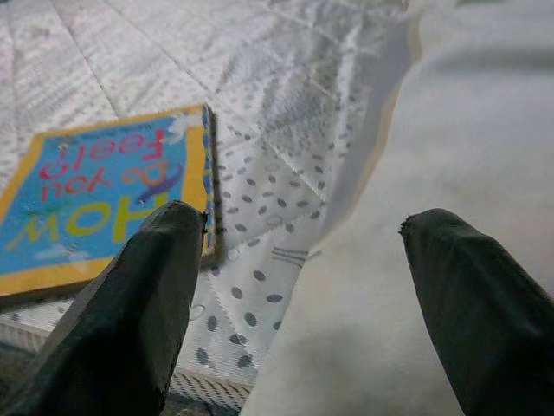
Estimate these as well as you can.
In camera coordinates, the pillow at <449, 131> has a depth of 12 centimeters.
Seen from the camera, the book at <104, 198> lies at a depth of 27 centimeters.
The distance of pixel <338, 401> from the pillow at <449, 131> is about 10 centimeters.
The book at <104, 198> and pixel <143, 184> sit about 3 centimeters from each other.
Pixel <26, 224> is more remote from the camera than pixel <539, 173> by 16 centimeters.
